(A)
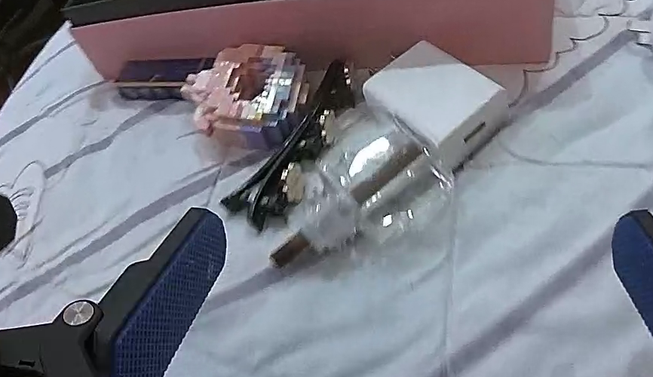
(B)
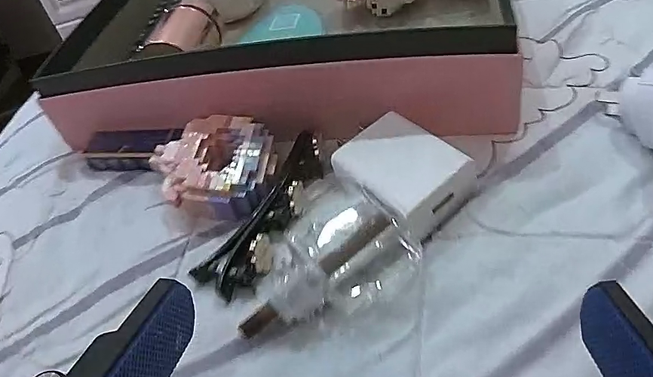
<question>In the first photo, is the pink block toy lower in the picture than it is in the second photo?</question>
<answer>no</answer>
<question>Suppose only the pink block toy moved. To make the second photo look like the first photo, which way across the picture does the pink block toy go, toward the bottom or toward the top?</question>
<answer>toward the top</answer>
